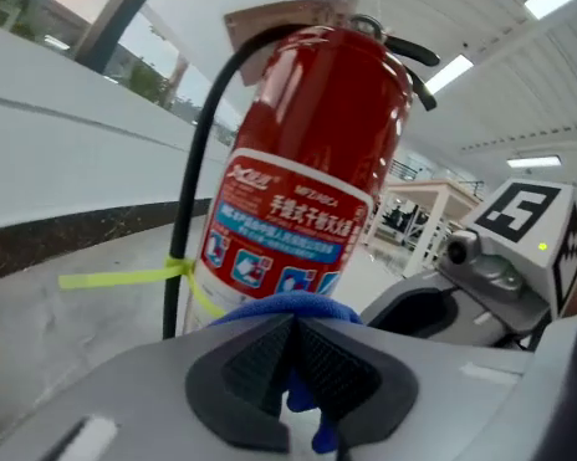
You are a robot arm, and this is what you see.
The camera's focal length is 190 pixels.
Input: distance from the surface at 306,157 to the surface at 282,257 (mm)?
Output: 59 mm.
Input: I'm checking: the surface at 141,162 further than 1000 mm from the camera?
Output: No.
Input: From the camera's point of view, is the surface at 461,158 more than 2300 mm away?
Output: Yes.
